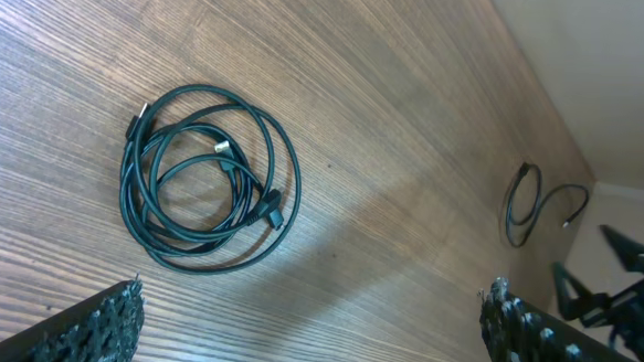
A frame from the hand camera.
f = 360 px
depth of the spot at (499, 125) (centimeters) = 58.2
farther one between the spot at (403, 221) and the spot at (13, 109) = spot at (403, 221)
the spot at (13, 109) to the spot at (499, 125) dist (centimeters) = 60.7
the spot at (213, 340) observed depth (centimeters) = 35.4
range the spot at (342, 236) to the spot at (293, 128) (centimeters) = 14.5
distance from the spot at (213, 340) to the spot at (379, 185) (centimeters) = 25.3
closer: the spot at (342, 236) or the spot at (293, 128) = spot at (293, 128)
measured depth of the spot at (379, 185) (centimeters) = 44.9
